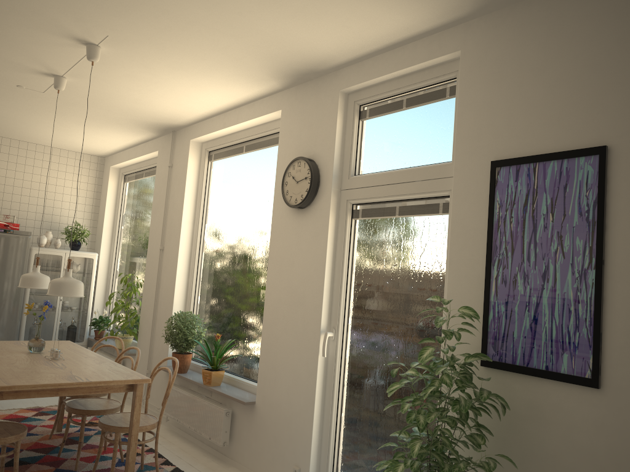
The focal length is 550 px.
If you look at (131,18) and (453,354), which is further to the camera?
(131,18)

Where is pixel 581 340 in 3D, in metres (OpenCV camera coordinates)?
(1.10, 0.45, 2.26)

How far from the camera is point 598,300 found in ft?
7.29

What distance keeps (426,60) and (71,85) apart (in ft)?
9.91

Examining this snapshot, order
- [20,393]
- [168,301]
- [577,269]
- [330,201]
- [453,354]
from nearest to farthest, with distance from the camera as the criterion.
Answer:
[577,269] < [453,354] < [20,393] < [330,201] < [168,301]

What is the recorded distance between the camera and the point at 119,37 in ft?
11.5

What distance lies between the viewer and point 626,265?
2.18 m

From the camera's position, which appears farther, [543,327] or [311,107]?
[311,107]

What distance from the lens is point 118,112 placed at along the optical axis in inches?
205

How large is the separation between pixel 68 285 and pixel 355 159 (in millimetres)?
2021

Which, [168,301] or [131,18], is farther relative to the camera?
[168,301]

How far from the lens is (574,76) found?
2439 mm

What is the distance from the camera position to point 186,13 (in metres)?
3.11

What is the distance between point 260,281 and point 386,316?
4.88 ft

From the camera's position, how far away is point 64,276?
3.51m

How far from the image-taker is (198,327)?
5.04m

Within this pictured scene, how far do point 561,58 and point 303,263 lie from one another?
2.04 m

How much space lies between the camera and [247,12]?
3.03m

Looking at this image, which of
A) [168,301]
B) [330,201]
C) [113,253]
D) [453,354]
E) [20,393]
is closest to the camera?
[453,354]

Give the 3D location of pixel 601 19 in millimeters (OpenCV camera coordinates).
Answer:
(1247, -924, 2376)

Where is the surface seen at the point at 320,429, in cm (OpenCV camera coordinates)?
(4, 128, 355)

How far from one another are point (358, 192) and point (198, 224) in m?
2.34

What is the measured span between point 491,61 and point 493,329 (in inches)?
53.2
